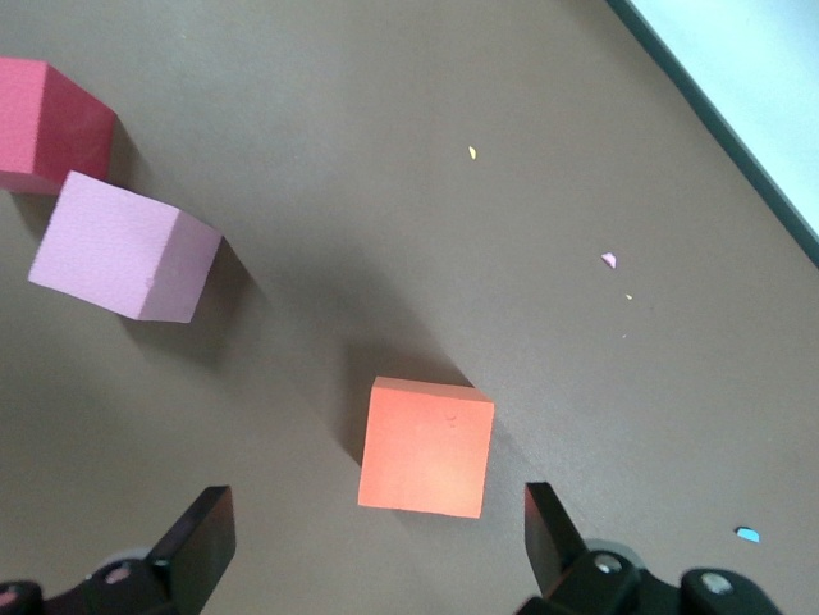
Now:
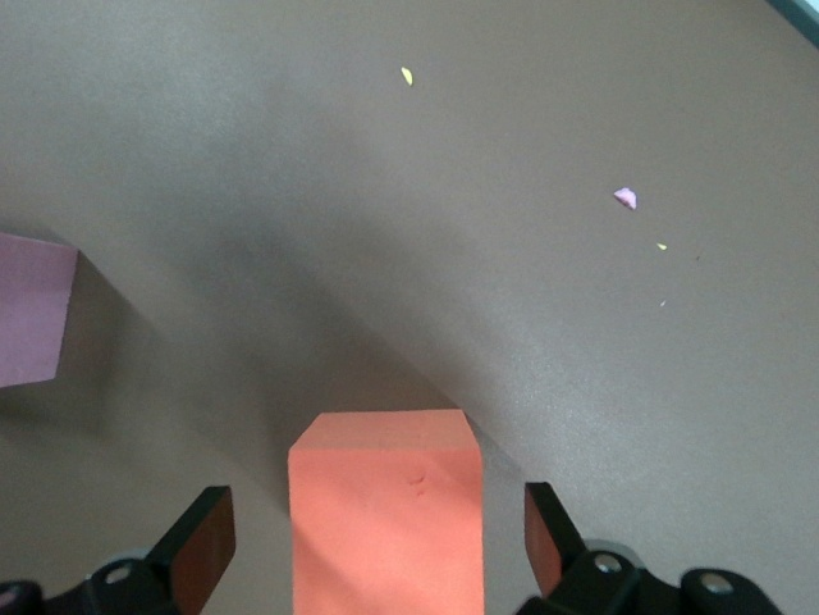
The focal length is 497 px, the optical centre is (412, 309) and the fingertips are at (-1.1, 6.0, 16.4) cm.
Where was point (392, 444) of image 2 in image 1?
[438, 394]
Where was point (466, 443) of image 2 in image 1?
[485, 401]
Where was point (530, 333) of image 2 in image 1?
[530, 343]
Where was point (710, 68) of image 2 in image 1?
[677, 181]
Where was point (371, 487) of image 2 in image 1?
[422, 418]
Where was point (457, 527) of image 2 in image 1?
[472, 452]
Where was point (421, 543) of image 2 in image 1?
[448, 459]
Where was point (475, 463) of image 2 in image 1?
[488, 414]
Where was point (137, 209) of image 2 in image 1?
[267, 215]
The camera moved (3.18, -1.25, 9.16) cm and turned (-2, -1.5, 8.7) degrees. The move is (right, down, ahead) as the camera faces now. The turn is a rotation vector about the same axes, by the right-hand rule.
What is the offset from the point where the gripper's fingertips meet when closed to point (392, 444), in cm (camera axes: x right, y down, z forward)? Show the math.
In image 1: (438, 394)
Lens distortion: small
With the camera's turn undone = (438, 394) rotated by (2, 1.5, -8.7) degrees = (462, 371)
Disparity in y = 371 - 444 = -73 px
Pixels from centre = 371 - 309 = 62 px
Depth = (focal length * move down - pixels from centre * move ahead) / disparity = (497 * (-1.25) - 62 * 9.16) / (-73) = (-621.25 - 567.92) / (-73) = -1189.17 / (-73) = 16.3 cm
Right of the camera = (x - centre x) * depth / focal length = (392 - 412) * 16.3 / 497 = -0.7 cm
Down from the camera = (y - centre y) * depth / focal length = (444 - 309) * 16.3 / 497 = 4.4 cm
Offset = (right, down, depth) - fingertips = (-0.7, 4.4, 16.3) - (-1.1, 6.0, 16.4) = (0.4, -1.6, -0.1) cm
Is that point where the fingertips would close? maybe
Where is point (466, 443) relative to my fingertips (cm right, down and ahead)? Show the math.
In image 1: (485, 401)
Lens distortion: small
With the camera's turn undone = (485, 401) rotated by (2, 1.5, -8.7) degrees = (510, 371)
Disparity in y = 371 - 443 = -72 px
Pixels from centre = 371 - 309 = 62 px
Depth = (focal length * move down - pixels from centre * move ahead) / disparity = (497 * (-1.25) - 62 * 9.16) / (-72) = (-621.25 - 567.92) / (-72) = -1189.17 / (-72) = 16.5 cm
Right of the camera = (x - centre x) * depth / focal length = (466 - 412) * 16.5 / 497 = 1.8 cm
Down from the camera = (y - centre y) * depth / focal length = (443 - 309) * 16.5 / 497 = 4.4 cm
Offset = (right, down, depth) - fingertips = (1.8, 4.4, 16.5) - (-1.1, 6.0, 16.4) = (2.9, -1.6, 0.1) cm
Is that point where the fingertips would close? maybe
